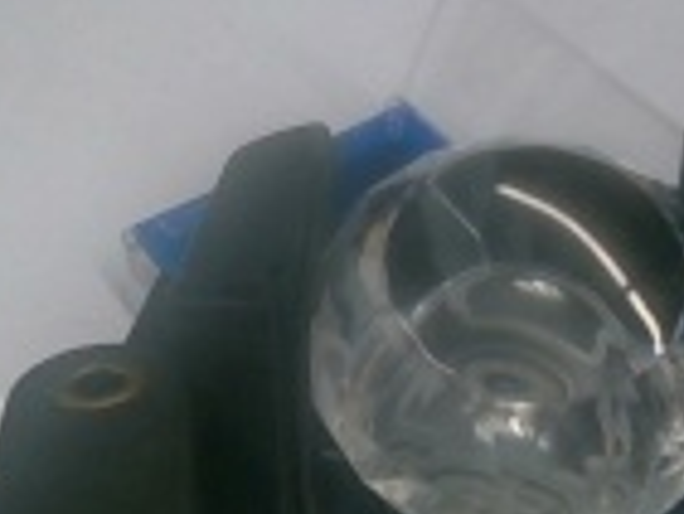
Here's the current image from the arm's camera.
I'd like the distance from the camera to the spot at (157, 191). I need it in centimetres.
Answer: 29.3 centimetres
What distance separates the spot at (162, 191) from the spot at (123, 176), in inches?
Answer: 0.5 inches
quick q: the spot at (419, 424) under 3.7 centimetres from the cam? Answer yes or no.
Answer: no
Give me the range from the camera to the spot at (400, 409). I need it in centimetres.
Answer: 8.4 centimetres
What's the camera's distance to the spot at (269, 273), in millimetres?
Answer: 80 millimetres
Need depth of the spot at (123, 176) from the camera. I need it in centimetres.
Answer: 29.6 centimetres
